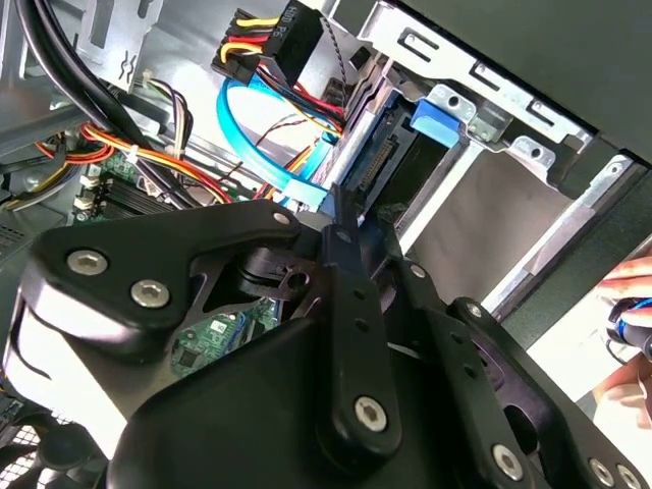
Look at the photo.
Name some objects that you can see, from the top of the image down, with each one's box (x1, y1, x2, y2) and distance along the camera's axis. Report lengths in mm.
1. black power connector: [212, 0, 323, 88]; 117 mm
2. black cable: [15, 0, 201, 209]; 161 mm
3. blue plastic latch: [411, 100, 459, 148]; 135 mm
4. orange wire bundle: [80, 124, 233, 203]; 211 mm
5. orange wire bundle: [36, 143, 116, 165]; 266 mm
6. orange wire bundle: [253, 146, 314, 200]; 237 mm
7. green circuit board: [100, 153, 140, 185]; 302 mm
8. green circuit board: [171, 300, 277, 378]; 386 mm

